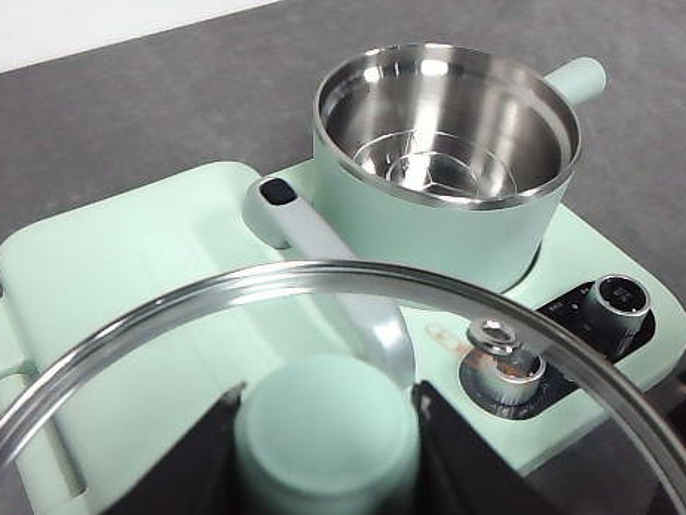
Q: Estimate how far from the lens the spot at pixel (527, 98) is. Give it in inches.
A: 16.8
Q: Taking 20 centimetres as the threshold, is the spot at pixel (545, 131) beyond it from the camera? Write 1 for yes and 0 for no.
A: 1
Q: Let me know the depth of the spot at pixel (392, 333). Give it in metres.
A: 0.312
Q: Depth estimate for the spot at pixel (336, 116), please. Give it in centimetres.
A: 41.9
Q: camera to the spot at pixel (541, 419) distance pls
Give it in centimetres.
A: 36.0
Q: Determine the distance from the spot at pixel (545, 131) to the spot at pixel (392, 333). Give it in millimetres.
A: 185
